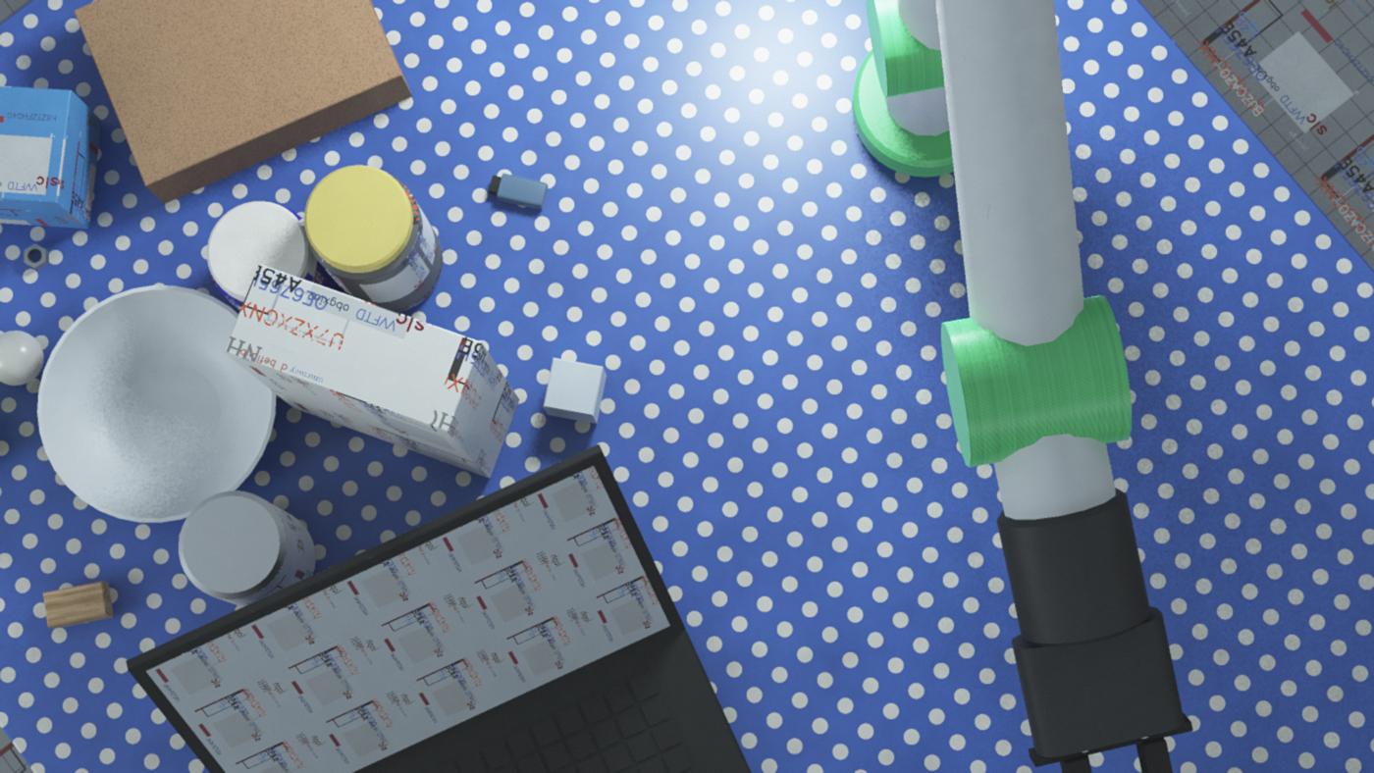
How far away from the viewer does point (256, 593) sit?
5.290 ft

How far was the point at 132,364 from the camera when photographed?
1742mm

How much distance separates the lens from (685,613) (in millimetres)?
1701

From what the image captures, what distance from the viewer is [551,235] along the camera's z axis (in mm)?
1752

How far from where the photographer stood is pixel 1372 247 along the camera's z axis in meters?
2.47

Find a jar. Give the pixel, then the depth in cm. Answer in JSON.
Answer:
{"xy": [373, 237], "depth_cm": 161.0}

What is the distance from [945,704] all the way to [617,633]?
0.779ft

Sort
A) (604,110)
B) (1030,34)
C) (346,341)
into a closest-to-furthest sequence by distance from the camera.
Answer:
1. (1030,34)
2. (346,341)
3. (604,110)

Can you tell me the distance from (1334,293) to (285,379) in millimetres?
752

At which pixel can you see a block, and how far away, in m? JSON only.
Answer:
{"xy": [574, 390], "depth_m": 1.695}

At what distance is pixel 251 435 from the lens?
171.5 centimetres

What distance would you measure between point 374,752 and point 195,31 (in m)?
0.54

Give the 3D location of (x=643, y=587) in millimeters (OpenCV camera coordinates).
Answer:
(-30, 138, 1641)

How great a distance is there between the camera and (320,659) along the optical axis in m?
1.58

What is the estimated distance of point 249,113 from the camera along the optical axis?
172.0 cm

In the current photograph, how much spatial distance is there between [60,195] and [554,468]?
0.44 metres

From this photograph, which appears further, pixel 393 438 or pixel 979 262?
pixel 393 438

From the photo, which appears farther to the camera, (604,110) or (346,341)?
(604,110)

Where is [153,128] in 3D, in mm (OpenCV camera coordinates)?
(-385, -187, 1721)
